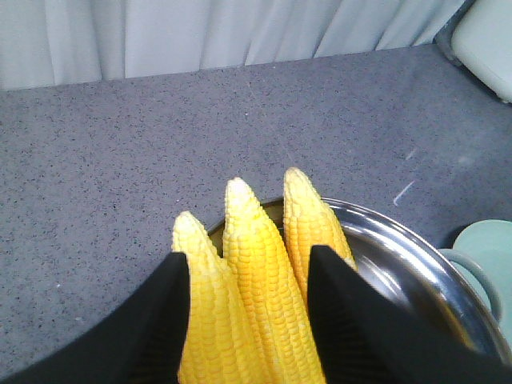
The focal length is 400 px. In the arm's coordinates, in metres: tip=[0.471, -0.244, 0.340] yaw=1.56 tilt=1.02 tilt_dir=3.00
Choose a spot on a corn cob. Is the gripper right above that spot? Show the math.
Corn cob: pixel (254, 252)
Where the gripper would land: (197, 356)
Offset right in the picture ≈ 0.031 m
Offset up in the picture ≈ 0.059 m
Picture right, in the arm's axes = (cos(yaw), sin(yaw)) = (cos(1.56), sin(1.56)) = (0.011, 1.000)
Picture up, in the arm's axes = (-sin(yaw), cos(yaw)) = (-1.000, 0.011)
Move = offset right × picture right + offset up × picture up = 0.031 × (0.011, 1.000) + 0.059 × (-1.000, 0.011) = (-0.059, 0.032) m
Target = tip + move = (0.471, -0.244) + (-0.059, 0.032) = (0.412, -0.212) m
Distance to move = √((-0.059)² + 0.032²) = 0.067 m
Lined up (within 0.02 m)? 0.067 ≥ 0.02, so no
